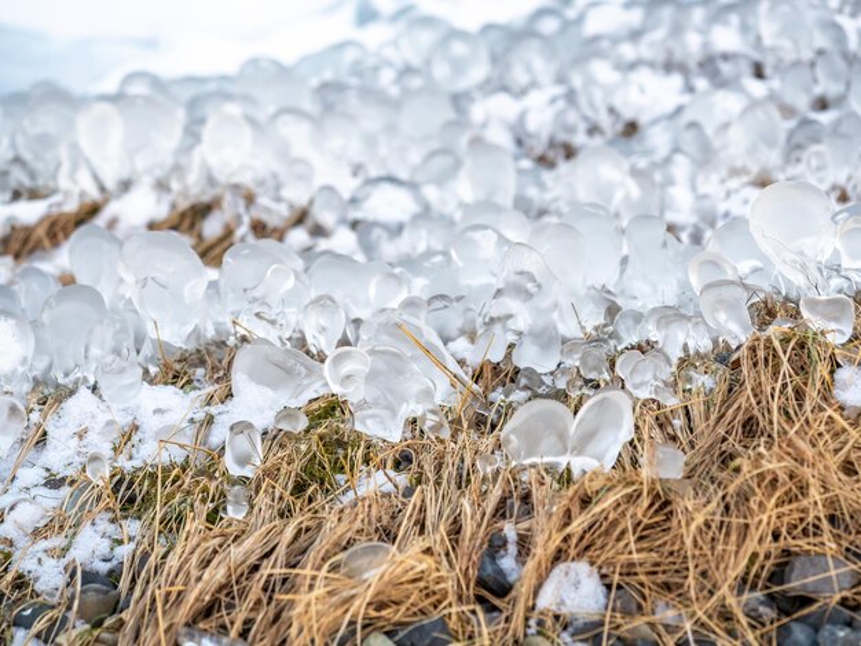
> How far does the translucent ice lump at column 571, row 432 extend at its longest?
95 mm
